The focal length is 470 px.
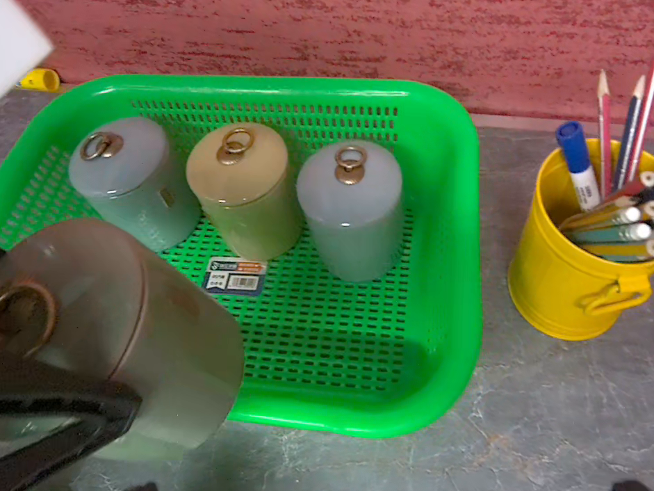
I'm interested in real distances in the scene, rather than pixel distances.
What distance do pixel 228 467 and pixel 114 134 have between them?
260mm

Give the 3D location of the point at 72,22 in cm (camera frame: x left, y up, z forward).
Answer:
(28.3, 23.5, 56.2)

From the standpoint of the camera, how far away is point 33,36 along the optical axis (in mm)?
127

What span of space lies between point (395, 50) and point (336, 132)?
0.128 metres

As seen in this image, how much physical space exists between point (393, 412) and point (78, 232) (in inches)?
6.85

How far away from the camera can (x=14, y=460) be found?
14.8 centimetres

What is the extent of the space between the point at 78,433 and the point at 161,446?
0.203ft

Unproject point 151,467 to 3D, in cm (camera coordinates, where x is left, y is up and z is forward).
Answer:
(12.7, -15.3, 36.1)

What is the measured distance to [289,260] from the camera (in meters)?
0.431

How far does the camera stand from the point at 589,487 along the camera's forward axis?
0.304 meters

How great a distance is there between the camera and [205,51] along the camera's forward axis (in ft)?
1.792

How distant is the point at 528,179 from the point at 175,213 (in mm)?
330

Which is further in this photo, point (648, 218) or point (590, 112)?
point (590, 112)

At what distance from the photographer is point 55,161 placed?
0.432 m

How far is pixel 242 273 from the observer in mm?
430

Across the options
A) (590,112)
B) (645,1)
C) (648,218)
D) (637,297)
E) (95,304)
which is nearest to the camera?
(95,304)

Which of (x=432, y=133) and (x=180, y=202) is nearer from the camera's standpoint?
(x=432, y=133)

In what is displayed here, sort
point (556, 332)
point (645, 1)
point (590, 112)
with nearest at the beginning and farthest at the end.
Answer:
point (556, 332) < point (645, 1) < point (590, 112)

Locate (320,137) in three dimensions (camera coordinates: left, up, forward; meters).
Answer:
(0.003, 0.092, 0.429)

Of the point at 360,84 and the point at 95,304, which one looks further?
the point at 360,84

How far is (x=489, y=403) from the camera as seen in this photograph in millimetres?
343

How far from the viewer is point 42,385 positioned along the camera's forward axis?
5.24 inches

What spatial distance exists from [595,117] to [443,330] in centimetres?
33.8
